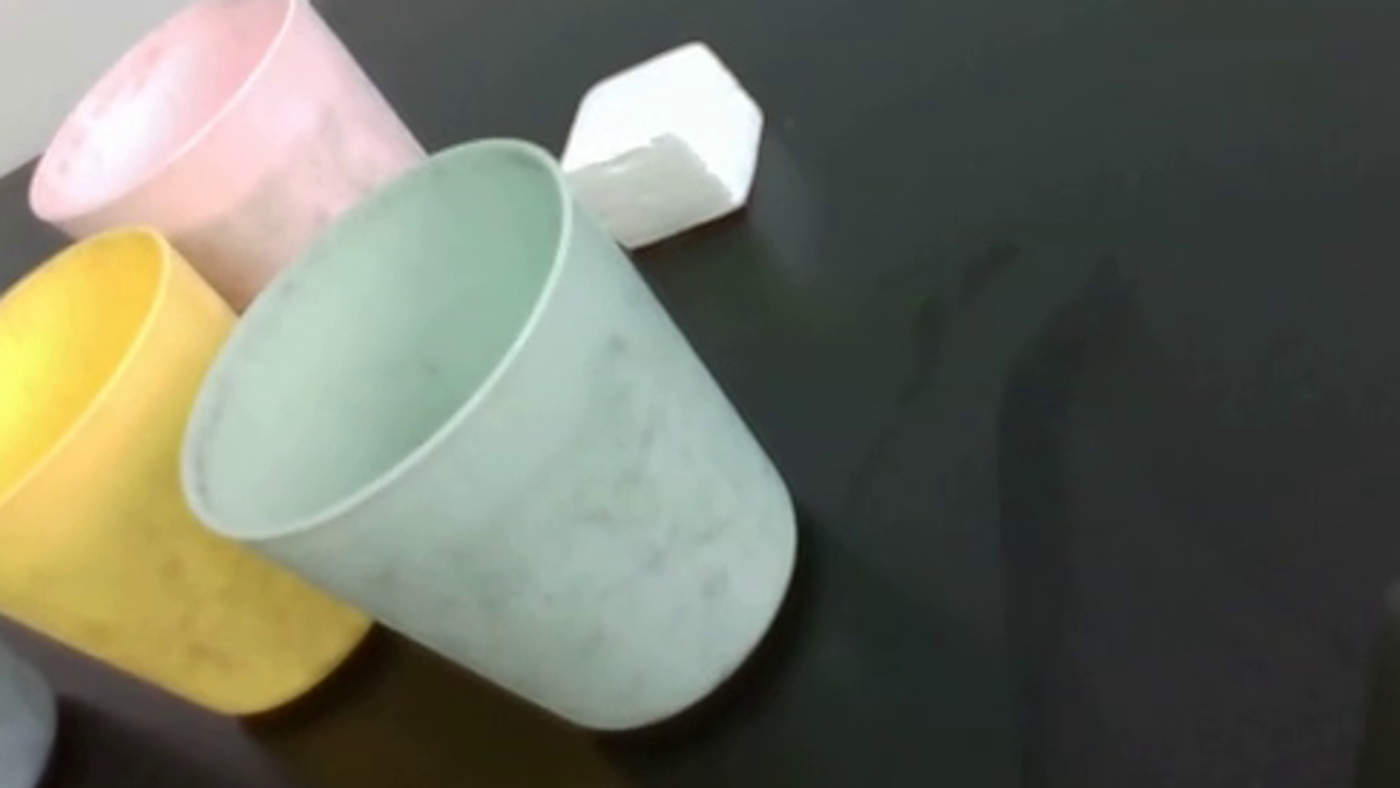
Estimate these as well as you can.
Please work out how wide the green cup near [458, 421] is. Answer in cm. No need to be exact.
roughly 7 cm
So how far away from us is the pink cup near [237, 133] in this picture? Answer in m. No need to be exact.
Looks like 0.38 m.
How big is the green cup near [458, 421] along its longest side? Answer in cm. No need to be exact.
It's 10 cm long.
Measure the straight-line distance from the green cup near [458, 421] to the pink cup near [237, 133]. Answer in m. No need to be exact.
Around 0.16 m, point to point.
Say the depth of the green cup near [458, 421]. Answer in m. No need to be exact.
0.25 m or so.
